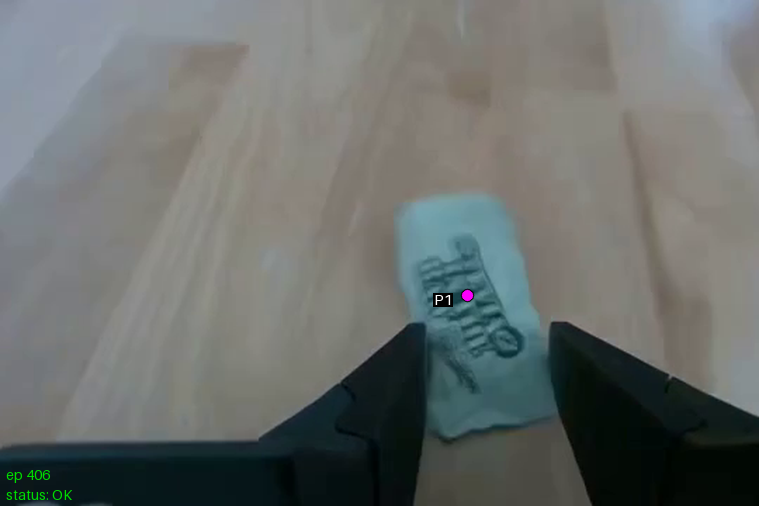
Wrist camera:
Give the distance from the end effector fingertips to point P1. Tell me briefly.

Approximately 1.2 centimeters.

